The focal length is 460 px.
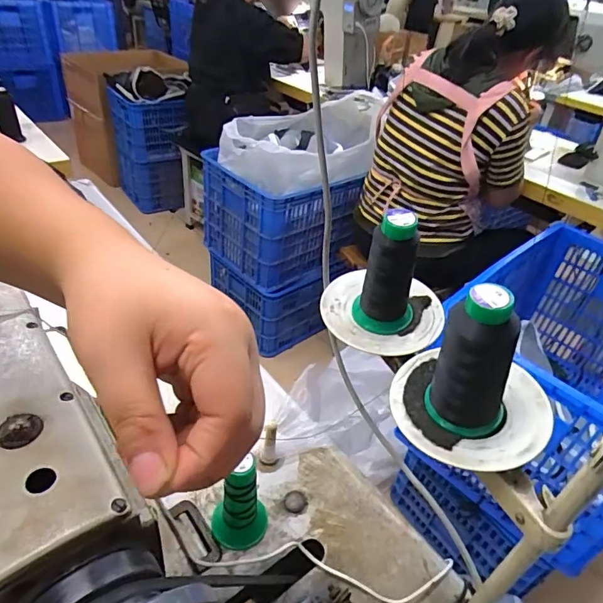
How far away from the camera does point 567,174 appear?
1508mm

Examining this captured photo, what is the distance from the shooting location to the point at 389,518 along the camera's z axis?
0.533 m

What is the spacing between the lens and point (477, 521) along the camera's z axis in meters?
1.013

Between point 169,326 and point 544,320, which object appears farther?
point 544,320

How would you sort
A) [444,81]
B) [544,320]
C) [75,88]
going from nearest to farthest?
[444,81], [544,320], [75,88]

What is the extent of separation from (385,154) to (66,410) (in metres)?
1.163

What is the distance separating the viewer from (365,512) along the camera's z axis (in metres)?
0.530

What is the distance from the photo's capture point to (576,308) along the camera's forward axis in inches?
53.45

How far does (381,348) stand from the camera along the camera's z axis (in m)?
0.437

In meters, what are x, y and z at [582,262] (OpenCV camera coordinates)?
(0.791, -0.109, 1.281)

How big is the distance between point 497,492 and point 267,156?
1134mm

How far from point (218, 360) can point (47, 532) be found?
18.8 centimetres

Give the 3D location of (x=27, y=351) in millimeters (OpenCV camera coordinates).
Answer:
(-226, 41, 376)

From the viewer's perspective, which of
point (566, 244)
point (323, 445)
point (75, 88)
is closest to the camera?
point (323, 445)

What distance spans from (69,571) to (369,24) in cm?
196.5

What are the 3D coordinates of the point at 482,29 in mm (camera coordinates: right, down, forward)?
(462, -693, 1162)

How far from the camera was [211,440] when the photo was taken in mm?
170

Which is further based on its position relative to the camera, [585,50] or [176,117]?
[176,117]

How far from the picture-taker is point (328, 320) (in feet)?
1.521

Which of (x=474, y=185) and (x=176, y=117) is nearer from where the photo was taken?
(x=474, y=185)

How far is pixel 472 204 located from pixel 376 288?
963mm

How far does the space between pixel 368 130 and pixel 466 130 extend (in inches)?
23.56

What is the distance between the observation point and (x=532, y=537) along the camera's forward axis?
0.330 m
